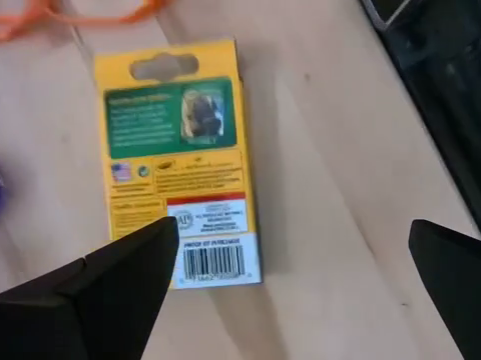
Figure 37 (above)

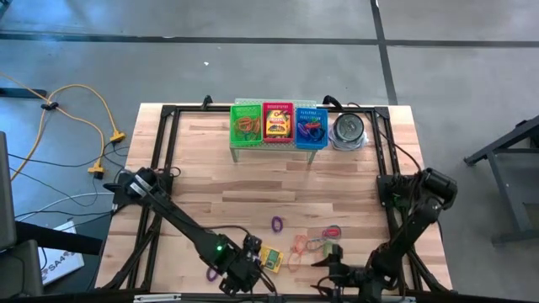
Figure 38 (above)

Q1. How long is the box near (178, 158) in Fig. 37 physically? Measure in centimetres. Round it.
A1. 11

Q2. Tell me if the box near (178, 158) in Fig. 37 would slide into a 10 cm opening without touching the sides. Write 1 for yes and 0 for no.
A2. 1

